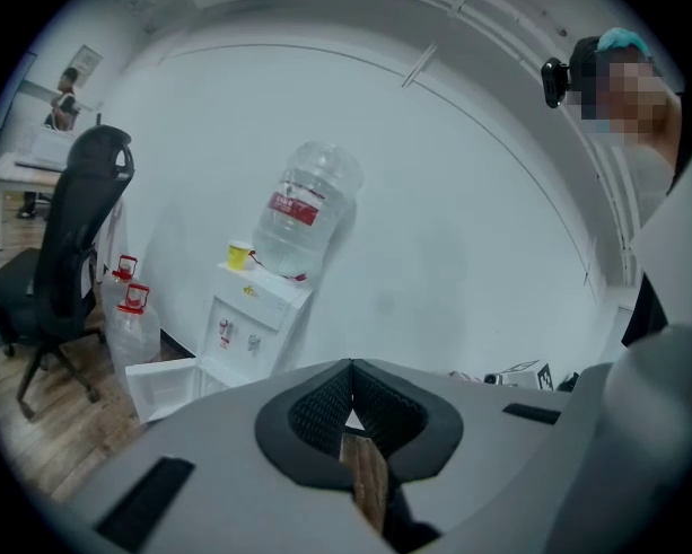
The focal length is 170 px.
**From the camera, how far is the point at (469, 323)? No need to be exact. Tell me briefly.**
Looks like 817 millimeters.

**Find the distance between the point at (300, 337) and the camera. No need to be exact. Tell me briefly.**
Somewhere near 802 millimeters.

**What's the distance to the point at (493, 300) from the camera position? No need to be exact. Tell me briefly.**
The point at (493, 300) sits about 805 millimeters away.

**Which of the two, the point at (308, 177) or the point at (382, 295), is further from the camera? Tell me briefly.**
The point at (382, 295) is the farther one.

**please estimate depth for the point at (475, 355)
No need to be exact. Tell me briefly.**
About 849 millimeters from the camera.

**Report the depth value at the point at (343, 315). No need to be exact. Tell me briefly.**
The point at (343, 315) sits about 792 millimeters away.

